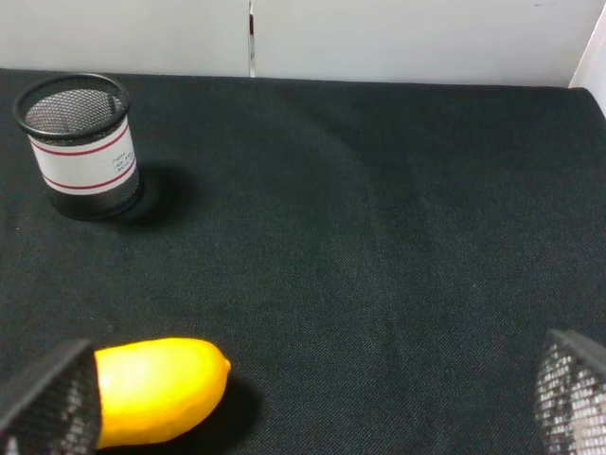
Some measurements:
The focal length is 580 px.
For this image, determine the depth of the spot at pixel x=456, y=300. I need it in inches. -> 18 in.
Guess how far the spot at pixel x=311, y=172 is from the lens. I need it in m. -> 0.56 m.
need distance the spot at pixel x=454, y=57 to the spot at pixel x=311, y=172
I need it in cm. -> 28 cm.
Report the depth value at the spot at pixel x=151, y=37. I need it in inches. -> 26 in.
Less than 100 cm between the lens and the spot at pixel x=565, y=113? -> Yes.
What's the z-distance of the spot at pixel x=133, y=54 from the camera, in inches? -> 27 in.
